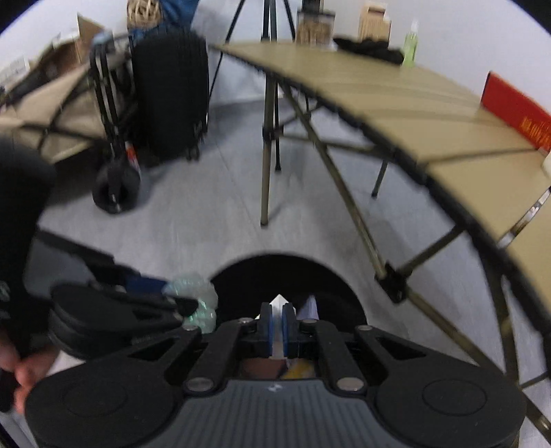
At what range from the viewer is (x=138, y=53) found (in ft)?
1.82

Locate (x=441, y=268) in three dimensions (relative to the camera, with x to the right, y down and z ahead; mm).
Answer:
(514, 62, 676)

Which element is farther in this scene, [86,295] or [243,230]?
[243,230]

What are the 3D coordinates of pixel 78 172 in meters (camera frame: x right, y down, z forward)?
(-0.983, -0.380, 0.952)

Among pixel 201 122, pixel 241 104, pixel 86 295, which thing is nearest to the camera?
pixel 86 295

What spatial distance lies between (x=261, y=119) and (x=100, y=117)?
34.17 inches

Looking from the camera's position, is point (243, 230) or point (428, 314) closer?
point (428, 314)

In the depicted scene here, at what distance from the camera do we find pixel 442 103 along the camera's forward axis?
0.21 meters

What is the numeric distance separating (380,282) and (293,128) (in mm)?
1093

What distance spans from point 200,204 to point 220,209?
0.251 feet

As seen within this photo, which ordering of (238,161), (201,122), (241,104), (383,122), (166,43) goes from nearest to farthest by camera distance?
(383,122) < (166,43) < (201,122) < (238,161) < (241,104)

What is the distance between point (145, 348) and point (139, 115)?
99.1cm

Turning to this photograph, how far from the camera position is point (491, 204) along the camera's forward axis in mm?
98

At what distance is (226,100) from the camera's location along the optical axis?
1179 millimetres

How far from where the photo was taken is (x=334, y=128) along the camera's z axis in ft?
3.94

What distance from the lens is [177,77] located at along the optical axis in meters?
0.68

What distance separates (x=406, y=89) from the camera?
22.3cm

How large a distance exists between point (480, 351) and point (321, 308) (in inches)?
10.01

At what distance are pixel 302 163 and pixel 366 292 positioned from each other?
579 millimetres

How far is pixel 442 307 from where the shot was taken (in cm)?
59.3

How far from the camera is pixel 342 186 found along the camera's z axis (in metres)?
0.32

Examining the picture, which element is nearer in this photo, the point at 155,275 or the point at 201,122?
the point at 155,275

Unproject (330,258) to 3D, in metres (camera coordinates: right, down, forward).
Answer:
(0.149, 0.026, 0.690)
